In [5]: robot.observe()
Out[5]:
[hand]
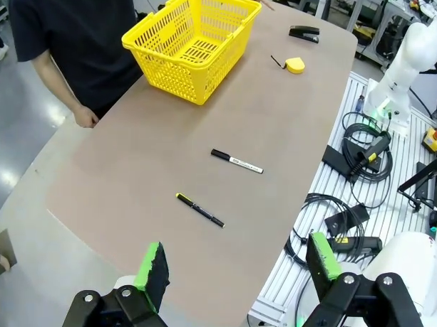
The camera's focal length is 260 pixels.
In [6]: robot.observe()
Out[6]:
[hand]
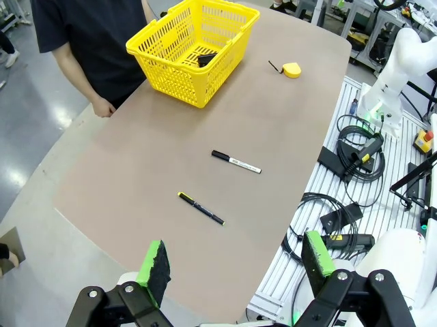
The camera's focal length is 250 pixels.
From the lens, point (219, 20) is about 73.6 centimeters away.
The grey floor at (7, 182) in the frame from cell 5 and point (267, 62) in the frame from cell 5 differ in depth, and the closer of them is point (267, 62) in the frame from cell 5.
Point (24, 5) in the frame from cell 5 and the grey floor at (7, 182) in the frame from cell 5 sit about 164.4 centimeters from each other.
